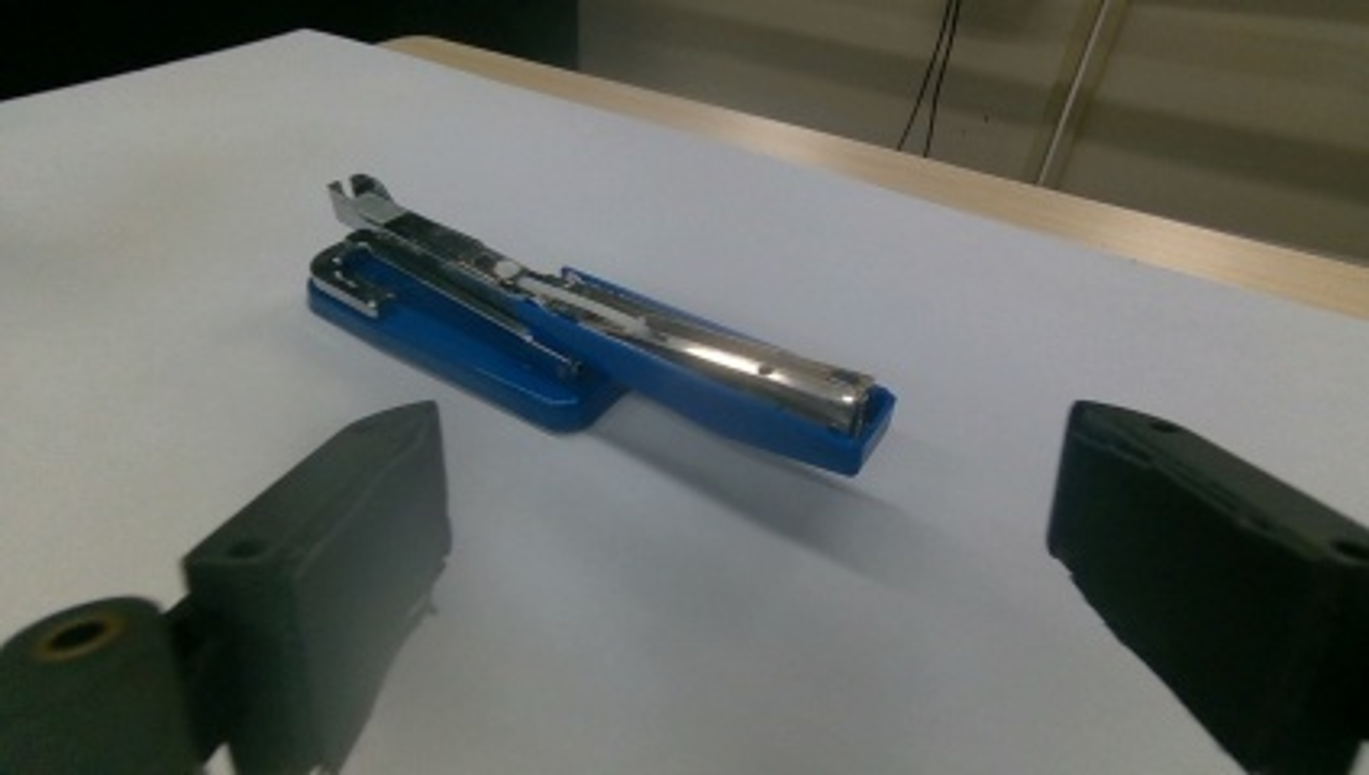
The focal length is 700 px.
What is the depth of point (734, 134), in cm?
45.6
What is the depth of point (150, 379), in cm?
23.0
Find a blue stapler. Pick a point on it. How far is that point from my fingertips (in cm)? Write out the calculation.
Where the fingertips would meet: at (739, 427), depth ≈ 11.2 cm
Blue stapler: at (550, 343), depth ≈ 21.4 cm
Ahead = object depth - fingertip depth = 21.4 - 11.2 = 10.2 cm
Right of the fingertips ≈ -4.9 cm
Down from the fingertips ≈ -1.9 cm
Total distance = √(ahead² + right² + down²) = √(10.2² + (-4.9)² + (-1.9)²) = 11.5 cm
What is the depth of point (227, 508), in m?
0.19
